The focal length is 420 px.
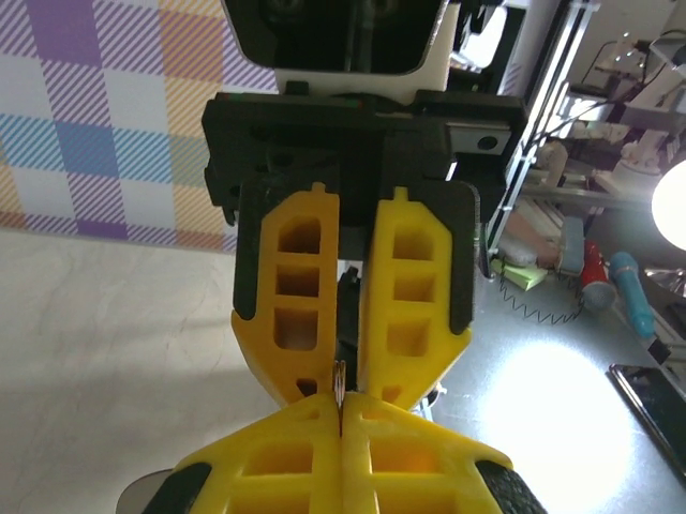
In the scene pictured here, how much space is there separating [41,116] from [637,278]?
3.440 ft

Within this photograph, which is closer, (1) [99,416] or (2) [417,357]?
(2) [417,357]

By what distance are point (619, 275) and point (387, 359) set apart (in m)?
0.851

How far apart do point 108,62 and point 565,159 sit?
107.4 cm

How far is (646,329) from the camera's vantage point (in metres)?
0.662

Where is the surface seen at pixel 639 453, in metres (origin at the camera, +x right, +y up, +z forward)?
(0.353, -0.228, 0.486)

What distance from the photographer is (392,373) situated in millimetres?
99

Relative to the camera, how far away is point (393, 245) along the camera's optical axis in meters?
0.112

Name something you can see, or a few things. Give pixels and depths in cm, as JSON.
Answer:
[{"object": "keys", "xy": [340, 379], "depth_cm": 9.7}]

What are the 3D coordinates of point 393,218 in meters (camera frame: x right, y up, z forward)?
(0.014, 0.010, 0.107)

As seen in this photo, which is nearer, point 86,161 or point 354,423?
point 354,423

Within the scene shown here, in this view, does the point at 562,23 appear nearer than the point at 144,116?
Yes

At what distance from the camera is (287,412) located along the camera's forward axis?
0.081 meters

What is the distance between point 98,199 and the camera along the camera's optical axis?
730 millimetres

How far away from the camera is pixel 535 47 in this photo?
1.969 feet

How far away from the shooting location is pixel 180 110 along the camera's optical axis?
651 millimetres

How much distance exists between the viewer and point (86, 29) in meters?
0.586

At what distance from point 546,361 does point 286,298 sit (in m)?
0.593
